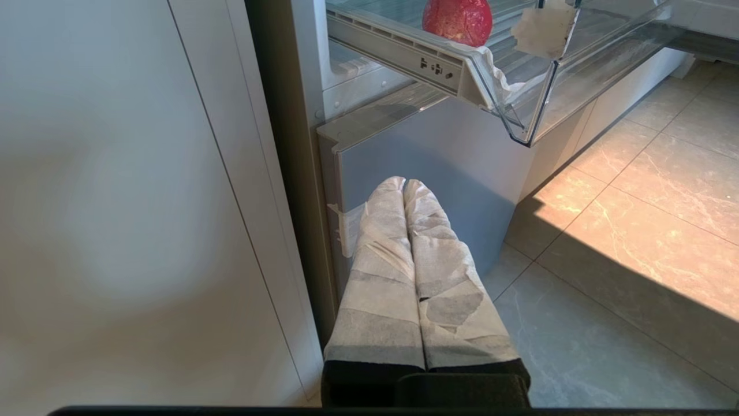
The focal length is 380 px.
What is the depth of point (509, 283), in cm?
121.9
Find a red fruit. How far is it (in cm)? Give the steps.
Location: (458, 21)
Edge pixels: (422, 23), (492, 23)
Apparent span = 492 − 422 = 70 px
True span ≈ 7.8 cm
Distance = focal length × true span / apparent span = 380 × 7.8 / 70 = 42.3 cm
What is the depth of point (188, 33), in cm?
31.1
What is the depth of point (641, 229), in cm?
137.9
